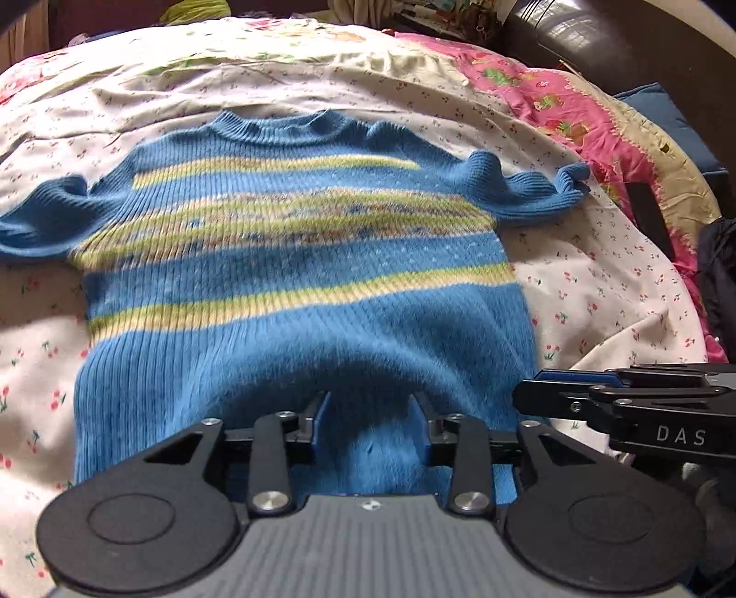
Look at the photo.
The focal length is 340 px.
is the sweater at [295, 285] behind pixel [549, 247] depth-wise No
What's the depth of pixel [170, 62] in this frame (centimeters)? 39.2 centimeters
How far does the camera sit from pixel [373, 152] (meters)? 0.346 meters
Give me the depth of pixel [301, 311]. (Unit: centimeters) 20.2 centimeters
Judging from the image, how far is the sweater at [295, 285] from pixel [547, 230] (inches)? 11.6 inches
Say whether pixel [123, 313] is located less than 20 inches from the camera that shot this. Yes
